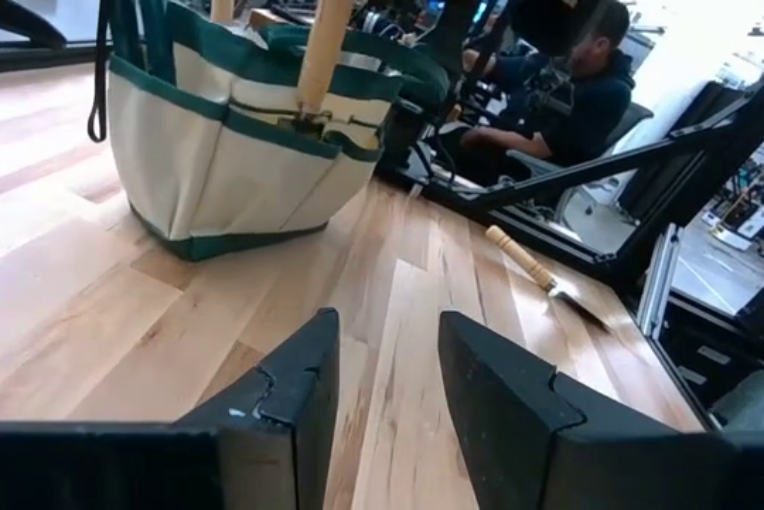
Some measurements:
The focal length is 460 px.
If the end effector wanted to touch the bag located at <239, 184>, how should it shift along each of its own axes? 0.080 m left, 0.000 m up and 0.193 m forward.
